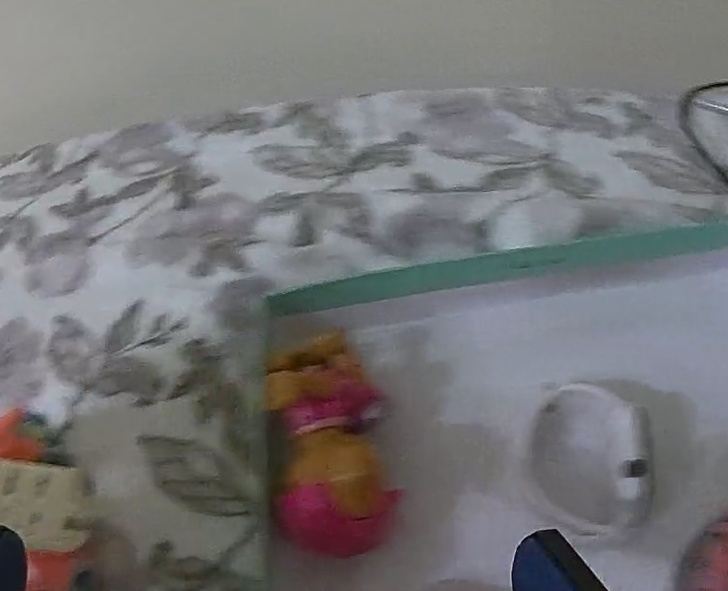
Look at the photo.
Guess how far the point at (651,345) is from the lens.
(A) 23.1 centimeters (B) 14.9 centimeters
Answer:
(A)
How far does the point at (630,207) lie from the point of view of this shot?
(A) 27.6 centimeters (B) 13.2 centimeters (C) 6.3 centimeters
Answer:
(A)
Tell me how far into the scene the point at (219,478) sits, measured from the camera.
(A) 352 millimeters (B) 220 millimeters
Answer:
(B)
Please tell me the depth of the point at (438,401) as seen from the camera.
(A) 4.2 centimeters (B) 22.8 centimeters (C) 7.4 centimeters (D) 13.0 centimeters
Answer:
(B)
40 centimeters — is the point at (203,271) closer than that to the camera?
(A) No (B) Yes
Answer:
(B)
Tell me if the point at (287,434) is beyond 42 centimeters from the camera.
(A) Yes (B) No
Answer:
(B)
